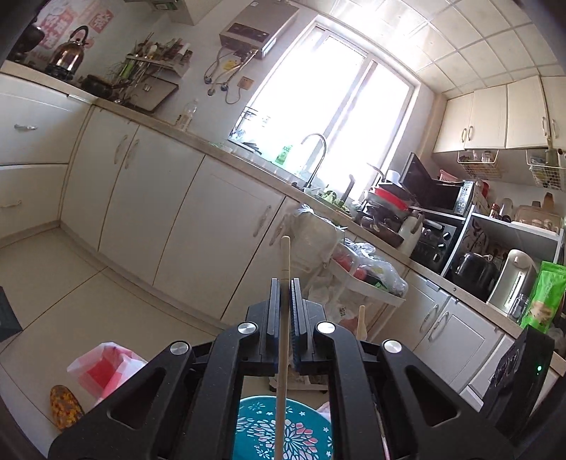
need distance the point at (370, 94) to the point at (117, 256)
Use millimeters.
Roughly 2032 millimeters in a straight line.
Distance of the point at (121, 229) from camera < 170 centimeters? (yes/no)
Yes
